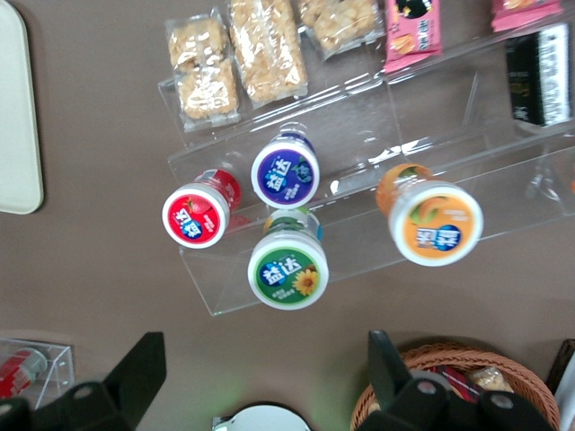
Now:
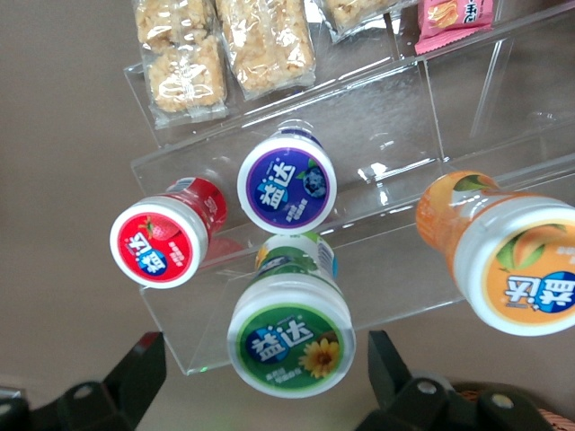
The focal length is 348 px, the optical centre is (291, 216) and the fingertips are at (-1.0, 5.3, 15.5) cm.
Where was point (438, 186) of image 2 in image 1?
[390, 174]
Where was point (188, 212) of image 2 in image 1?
[216, 194]
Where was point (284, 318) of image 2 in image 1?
[283, 256]
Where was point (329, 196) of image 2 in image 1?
[314, 181]
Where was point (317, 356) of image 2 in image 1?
[304, 281]
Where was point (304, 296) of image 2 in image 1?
[295, 243]
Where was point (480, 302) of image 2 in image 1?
[402, 244]
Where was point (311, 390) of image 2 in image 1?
[301, 303]
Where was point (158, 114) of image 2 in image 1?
[186, 120]
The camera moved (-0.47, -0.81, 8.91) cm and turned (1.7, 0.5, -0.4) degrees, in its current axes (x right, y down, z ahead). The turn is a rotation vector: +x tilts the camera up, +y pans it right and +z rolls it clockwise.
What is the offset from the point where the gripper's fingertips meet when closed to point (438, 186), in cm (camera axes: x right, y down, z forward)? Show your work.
Same point in image 1: (390, 174)
Lens distortion: small
Without the rotation = (390, 174) rotated by (-1.7, -0.5, 0.4) degrees = (387, 185)
Disparity in x = 387 − 438 = -51 px
Pixels from centre = 387 − 291 = 96 px
Depth = (focal length × move right − pixels from centre × move ahead) ÷ disparity = (348 × (-0.47) − 96 × 8.91) ÷ (-51) = (-163.56 − 855.36) ÷ (-51) = -1018.92 ÷ (-51) = 20.0 cm
Right of the camera = (x − centre x) × depth ÷ focal length = (438 − 291) × 20.0 ÷ 348 = 8.4 cm
Down from the camera = (y − centre y) × depth ÷ focal length = (186 − 216) × 20.0 ÷ 348 = -1.7 cm
Offset = (right, down, depth) − fingertips = (8.4, -1.7, 20.0) − (-1.0, 5.3, 15.5) = (9.4, -7.0, 4.5) cm
If I closed now, would that point be between the fingertips? no
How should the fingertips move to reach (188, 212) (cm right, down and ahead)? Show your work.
Same point in image 1: (216, 194)
Lens distortion: small
Without the rotation = (216, 194) rotated by (-1.7, -0.5, 0.4) degrees = (213, 204)
Disparity in x = 213 − 188 = 25 px
Pixels from centre = 213 − 291 = -78 px
Depth = (focal length × move right − pixels from centre × move ahead) ÷ disparity = (348 × (-0.47) − (-78) × 8.91) ÷ 25 = (-163.56 − (-694.98)) ÷ 25 = 531.42 ÷ 25 = 21.3 cm
Right of the camera = (x − centre x) × depth ÷ focal length = (188 − 291) × 21.3 ÷ 348 = -6.3 cm
Down from the camera = (y − centre y) × depth ÷ focal length = (212 − 216) × 21.3 ÷ 348 = -0.2 cm
Offset = (right, down, depth) − fingertips = (-6.3, -0.2, 21.3) − (-1.0, 5.3, 15.5) = (-5.3, -5.5, 5.8) cm
If I closed now, would that point be between the fingertips? no
